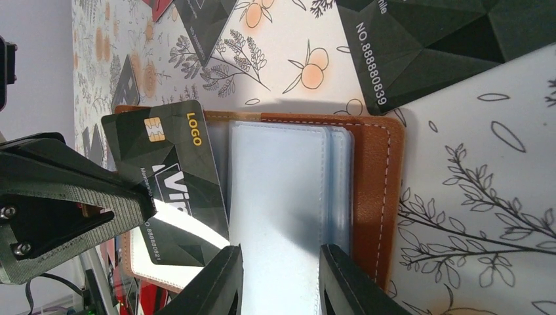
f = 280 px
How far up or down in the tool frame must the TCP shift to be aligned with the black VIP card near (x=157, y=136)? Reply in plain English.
For the arm to point straight at the black VIP card near (x=157, y=136), its up/down shift in the tool frame is 24 mm up.

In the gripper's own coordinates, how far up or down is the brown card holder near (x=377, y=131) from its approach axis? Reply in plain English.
In the gripper's own frame, the vertical correction needed to align with the brown card holder near (x=377, y=131) is 43 mm up.

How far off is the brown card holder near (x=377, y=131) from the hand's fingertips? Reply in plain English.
The straight-line distance between the gripper tips and the brown card holder near (x=377, y=131) is 52 mm.

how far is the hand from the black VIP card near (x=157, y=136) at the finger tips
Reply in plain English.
Measured at the fingertips, my distance to the black VIP card near (x=157, y=136) is 85 mm.

